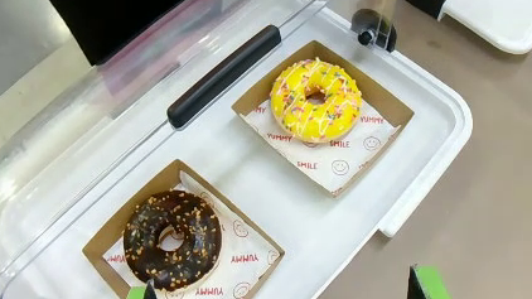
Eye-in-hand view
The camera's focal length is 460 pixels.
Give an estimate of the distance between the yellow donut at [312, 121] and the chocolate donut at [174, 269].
approx 19.3 cm
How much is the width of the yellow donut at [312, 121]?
9.1 cm
